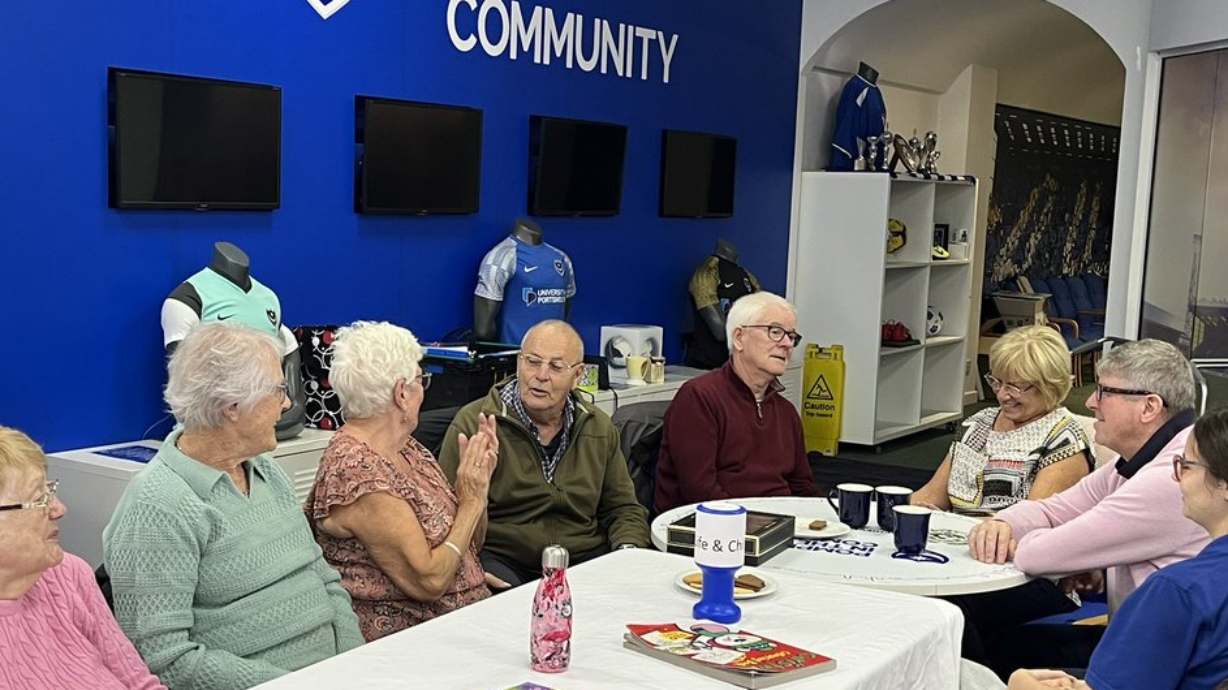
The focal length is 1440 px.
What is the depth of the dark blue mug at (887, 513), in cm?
375.2
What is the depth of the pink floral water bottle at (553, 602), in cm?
236.3
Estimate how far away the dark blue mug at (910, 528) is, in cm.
348.6
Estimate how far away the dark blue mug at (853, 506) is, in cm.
370.9
